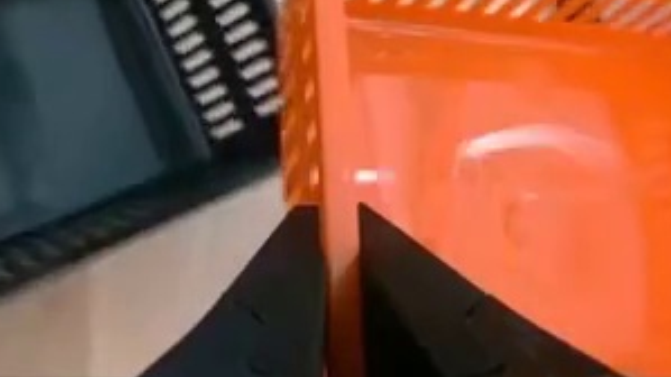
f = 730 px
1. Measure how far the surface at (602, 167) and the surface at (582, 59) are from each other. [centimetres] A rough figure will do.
The distance of the surface at (602, 167) from the surface at (582, 59) is about 3 centimetres.
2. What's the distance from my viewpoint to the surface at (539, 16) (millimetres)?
The surface at (539, 16) lies at roughly 172 millimetres from the camera.
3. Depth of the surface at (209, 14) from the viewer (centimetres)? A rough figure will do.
In this image, the depth of the surface at (209, 14) is roughly 24 centimetres.
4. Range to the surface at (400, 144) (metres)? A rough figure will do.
The distance from the camera to the surface at (400, 144) is 0.16 metres.
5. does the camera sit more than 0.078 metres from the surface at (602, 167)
yes
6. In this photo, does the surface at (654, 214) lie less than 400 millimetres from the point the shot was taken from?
yes
